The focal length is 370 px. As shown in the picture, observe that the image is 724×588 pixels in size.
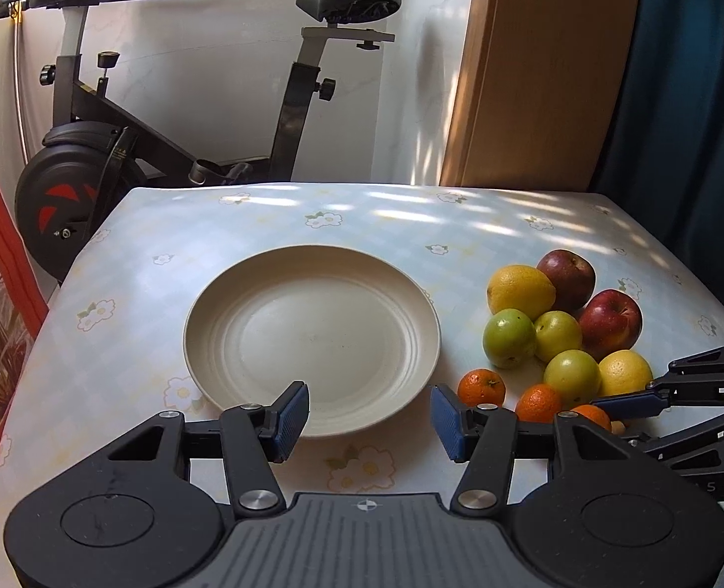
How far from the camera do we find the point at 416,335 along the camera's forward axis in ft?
0.973

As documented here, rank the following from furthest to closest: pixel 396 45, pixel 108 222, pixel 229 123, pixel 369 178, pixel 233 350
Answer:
1. pixel 369 178
2. pixel 229 123
3. pixel 396 45
4. pixel 108 222
5. pixel 233 350

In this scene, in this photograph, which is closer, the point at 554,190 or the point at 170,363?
the point at 170,363

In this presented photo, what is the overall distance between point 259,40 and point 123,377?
1004 mm

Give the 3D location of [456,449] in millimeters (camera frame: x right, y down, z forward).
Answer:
(27, 45, 98)

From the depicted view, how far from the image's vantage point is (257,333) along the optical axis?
0.960ft

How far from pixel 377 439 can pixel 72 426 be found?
236 mm

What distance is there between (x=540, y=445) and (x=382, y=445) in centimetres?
16.0

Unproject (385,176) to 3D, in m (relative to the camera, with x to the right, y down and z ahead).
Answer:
(0.070, -0.353, 1.059)

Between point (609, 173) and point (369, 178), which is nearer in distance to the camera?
point (609, 173)

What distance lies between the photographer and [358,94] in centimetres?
102.3

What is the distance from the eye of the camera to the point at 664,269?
44.1cm

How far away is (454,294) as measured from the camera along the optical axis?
356 mm

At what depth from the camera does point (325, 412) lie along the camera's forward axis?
0.798 ft

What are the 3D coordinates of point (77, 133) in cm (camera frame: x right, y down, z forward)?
(-69.0, -38.9, 62.6)

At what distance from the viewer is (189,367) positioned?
230 mm

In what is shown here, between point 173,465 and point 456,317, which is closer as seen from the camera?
point 173,465

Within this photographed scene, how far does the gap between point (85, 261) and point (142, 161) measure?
0.575 metres

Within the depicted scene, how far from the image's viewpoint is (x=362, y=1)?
556 mm

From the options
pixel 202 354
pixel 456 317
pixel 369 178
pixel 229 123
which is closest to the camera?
pixel 202 354

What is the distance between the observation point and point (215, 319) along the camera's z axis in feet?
0.964

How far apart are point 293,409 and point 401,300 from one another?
0.218 m

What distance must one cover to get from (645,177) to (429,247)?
1.800ft
